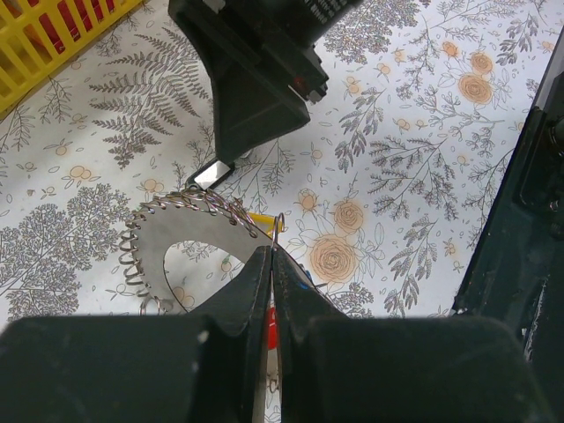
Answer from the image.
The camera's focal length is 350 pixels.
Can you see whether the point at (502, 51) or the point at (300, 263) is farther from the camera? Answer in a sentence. My answer is the point at (502, 51).
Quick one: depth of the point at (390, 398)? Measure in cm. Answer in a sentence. The camera is 2.9 cm from the point at (390, 398).
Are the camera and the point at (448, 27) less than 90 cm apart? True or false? true
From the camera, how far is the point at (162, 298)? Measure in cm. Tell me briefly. 24.8 cm, roughly.
